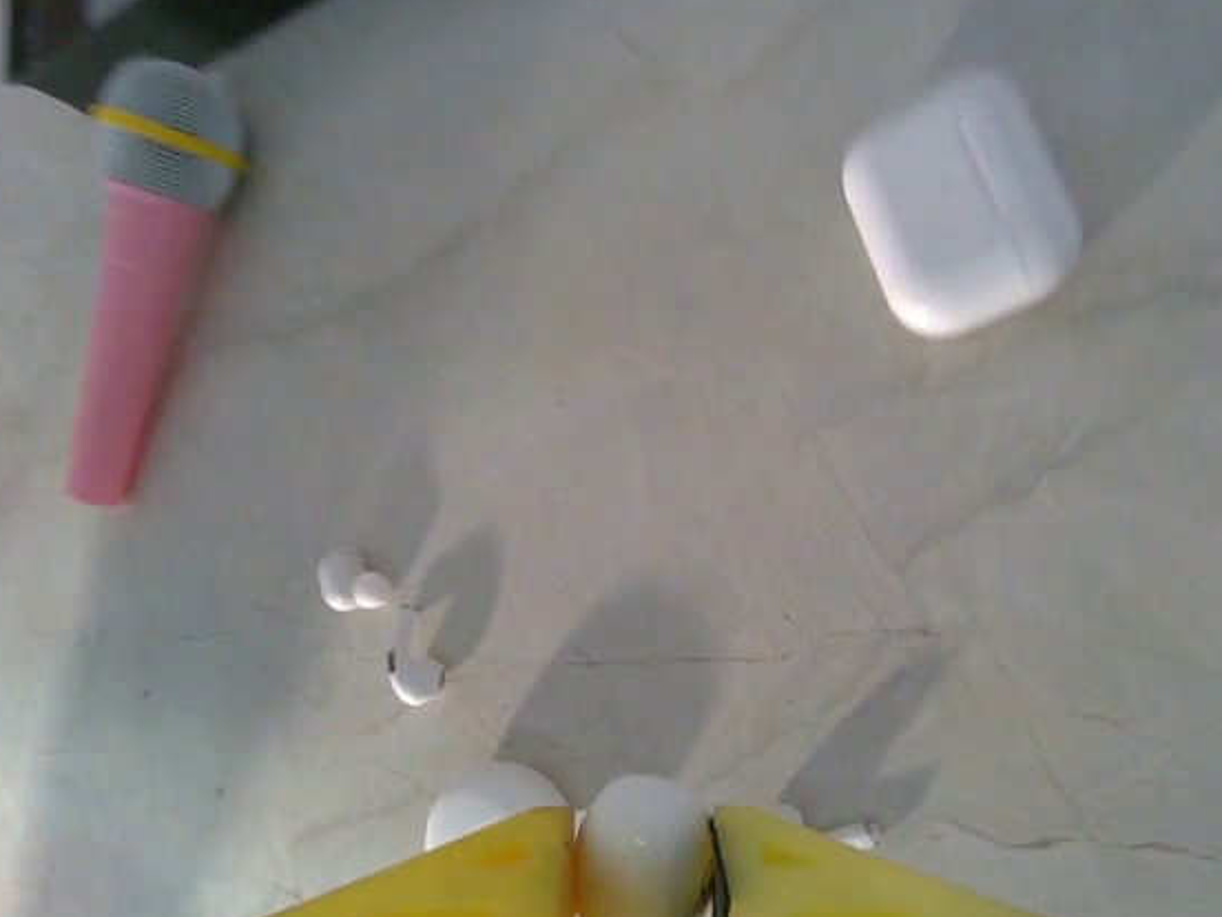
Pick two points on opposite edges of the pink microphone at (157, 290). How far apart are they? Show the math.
True span ~ 15.3 cm
Endpoints: (146, 448), (173, 63)
Span in the image = sqrt((173 - 146)**2 + (448 - 63)**2) = 386 px
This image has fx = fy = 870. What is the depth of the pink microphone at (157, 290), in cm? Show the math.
Distance from the camera = focal length * true span / span in the image = 870 * 15.3 / 386 = 34.5 cm
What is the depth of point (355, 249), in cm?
32.4
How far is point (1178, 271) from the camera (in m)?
0.20
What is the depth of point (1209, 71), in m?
0.20
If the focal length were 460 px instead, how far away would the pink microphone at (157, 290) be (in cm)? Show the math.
Distance from the camera = focal length * true span / span in the image = 460 * 15.3 / 386 = 18.2 cm
